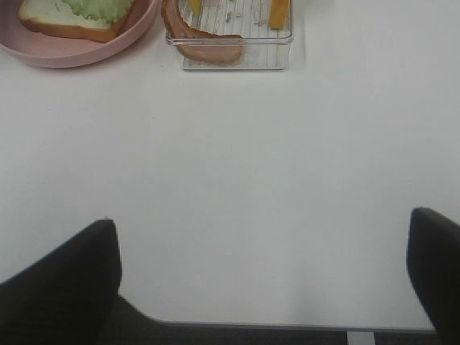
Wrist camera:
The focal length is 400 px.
### Which way is the plate at (x=40, y=50) from the fingertips, left or right, and how far, in centimetres? Spell it out.
Left: twenty-four centimetres

### What's the approach-axis offset to the plate at (x=40, y=50) from the fingertips, in centimetres? Spell it out.
Thirty-seven centimetres

